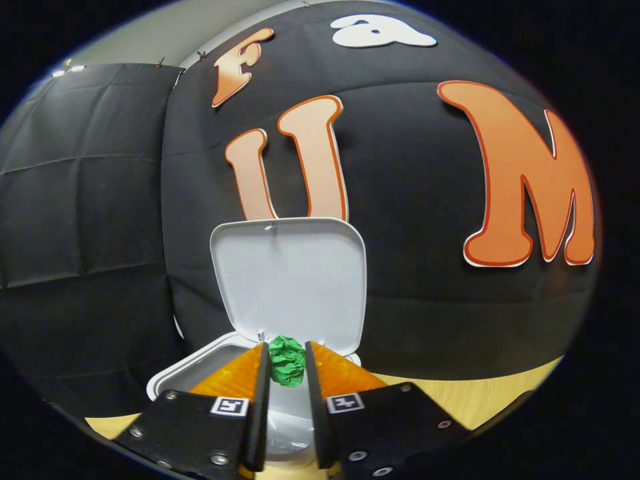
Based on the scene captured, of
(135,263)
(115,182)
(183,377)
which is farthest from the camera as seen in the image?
(135,263)

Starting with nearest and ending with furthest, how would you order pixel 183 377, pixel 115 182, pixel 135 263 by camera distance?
pixel 183 377 < pixel 115 182 < pixel 135 263

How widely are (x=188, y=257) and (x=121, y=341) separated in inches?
17.97

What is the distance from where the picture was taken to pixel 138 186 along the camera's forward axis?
1.475 ft

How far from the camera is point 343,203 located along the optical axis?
12.12 inches

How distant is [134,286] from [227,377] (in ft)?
2.11

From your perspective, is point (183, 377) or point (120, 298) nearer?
point (183, 377)

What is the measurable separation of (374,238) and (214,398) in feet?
0.94

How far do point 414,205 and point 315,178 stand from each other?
150 millimetres

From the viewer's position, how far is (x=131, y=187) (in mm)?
423

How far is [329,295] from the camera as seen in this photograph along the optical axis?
24.1cm

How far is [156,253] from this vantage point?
54.6 centimetres

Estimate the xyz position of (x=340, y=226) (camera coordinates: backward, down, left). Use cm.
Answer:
(-21.5, -1.6, -2.1)

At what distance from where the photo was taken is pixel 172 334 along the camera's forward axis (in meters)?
0.56

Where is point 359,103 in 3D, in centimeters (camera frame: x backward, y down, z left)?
(-25.5, -23.0, -7.1)

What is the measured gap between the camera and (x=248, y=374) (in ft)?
0.27

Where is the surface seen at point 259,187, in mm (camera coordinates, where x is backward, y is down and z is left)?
(-373, -111, 109)

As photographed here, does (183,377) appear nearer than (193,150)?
Yes

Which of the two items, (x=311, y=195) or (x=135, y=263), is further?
(x=135, y=263)

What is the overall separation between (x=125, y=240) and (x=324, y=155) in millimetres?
593

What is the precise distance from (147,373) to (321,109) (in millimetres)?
1040

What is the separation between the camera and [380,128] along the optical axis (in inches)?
10.06

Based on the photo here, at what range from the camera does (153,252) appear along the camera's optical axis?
0.53m
